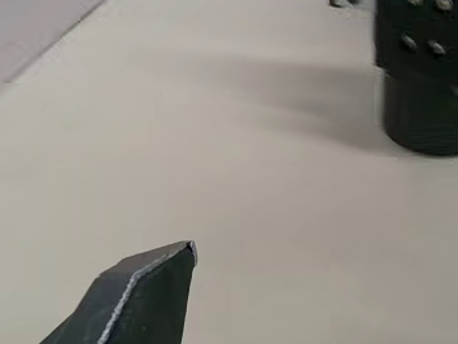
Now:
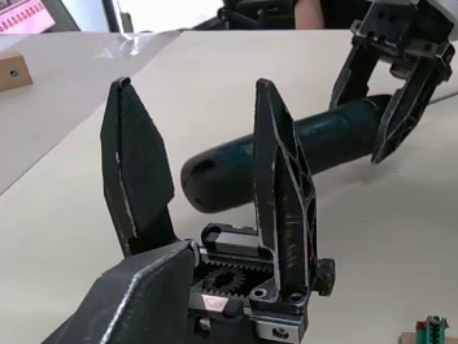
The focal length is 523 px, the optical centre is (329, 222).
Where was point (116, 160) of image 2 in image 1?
out of view
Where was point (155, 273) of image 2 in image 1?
on the gripper
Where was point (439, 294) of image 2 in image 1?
out of view
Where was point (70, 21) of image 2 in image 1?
out of view
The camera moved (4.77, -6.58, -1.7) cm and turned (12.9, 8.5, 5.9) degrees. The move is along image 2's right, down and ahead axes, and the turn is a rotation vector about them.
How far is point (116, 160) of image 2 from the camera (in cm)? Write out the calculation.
Same point in image 1: out of view, so can't triangulate
Depth ≈ 16.5 cm
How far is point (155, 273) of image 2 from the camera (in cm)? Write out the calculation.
Same point in image 1: it moves with the camera, so can't triangulate
Depth ≈ 8.0 cm
